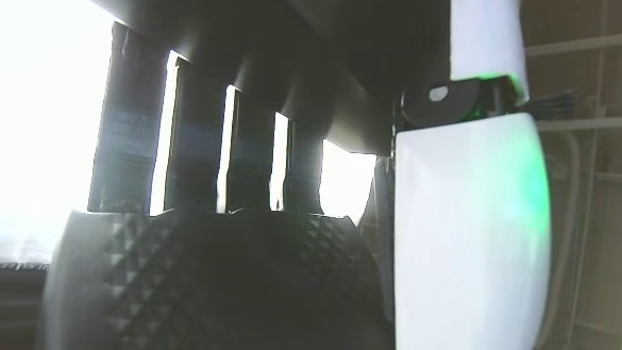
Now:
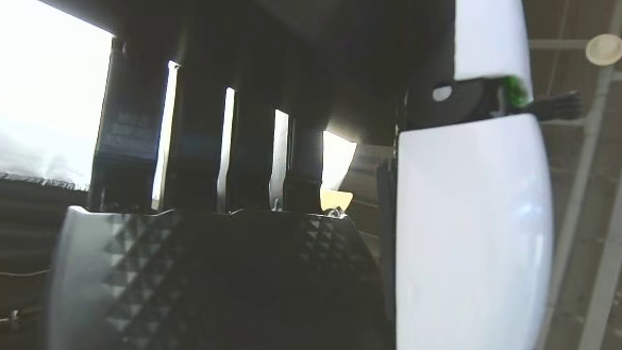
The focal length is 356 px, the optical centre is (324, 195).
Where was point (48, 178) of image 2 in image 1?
[22, 262]
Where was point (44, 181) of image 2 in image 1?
[18, 265]
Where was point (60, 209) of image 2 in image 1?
[40, 290]
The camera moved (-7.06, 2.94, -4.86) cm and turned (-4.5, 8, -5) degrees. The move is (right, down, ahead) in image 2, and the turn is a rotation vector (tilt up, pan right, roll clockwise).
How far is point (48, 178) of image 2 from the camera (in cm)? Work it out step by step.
Same point in image 1: (22, 262)
Lens distortion: too large to triangulate
Estimated depth ≈ 34.8 cm
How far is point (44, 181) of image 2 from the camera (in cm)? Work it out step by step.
Same point in image 1: (18, 265)
Lens distortion: too large to triangulate
Estimated depth ≈ 34.7 cm
